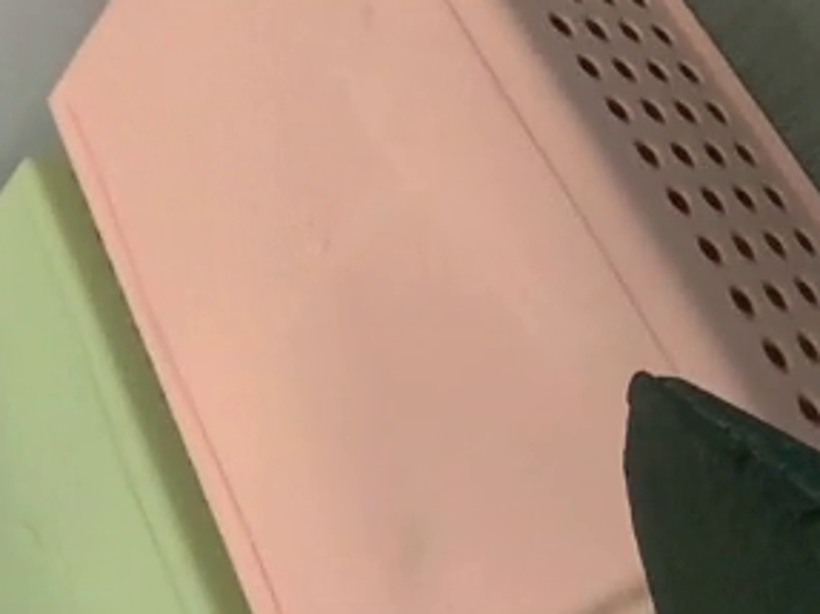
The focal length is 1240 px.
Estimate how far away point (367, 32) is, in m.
0.353
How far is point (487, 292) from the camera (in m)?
0.324
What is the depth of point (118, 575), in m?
0.455
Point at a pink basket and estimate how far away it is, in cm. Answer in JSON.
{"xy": [452, 195], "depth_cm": 33.2}
